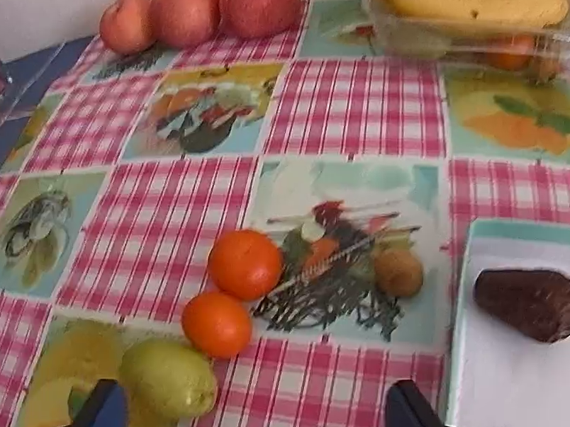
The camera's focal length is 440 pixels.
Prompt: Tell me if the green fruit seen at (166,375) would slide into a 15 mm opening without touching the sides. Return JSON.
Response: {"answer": false}

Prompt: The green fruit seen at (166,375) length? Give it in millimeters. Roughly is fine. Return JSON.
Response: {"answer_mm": 51}

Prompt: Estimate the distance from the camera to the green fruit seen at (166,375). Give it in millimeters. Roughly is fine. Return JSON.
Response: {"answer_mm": 193}

